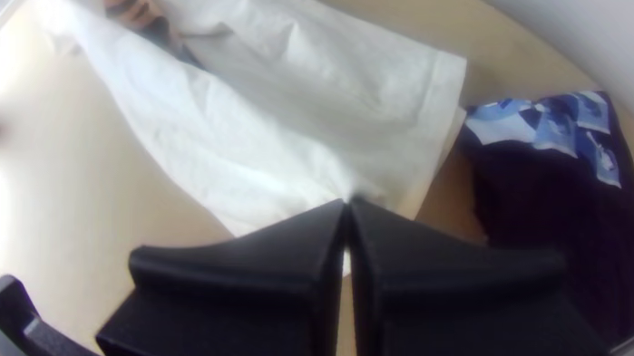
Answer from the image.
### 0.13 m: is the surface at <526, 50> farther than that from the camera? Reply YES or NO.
YES

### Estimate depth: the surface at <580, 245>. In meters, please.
0.181 m

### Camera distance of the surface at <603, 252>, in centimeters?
17.4 cm

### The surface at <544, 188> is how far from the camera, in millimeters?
190 mm

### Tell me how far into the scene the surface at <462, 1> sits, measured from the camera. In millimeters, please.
314 mm

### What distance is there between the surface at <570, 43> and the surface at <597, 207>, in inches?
16.4 in

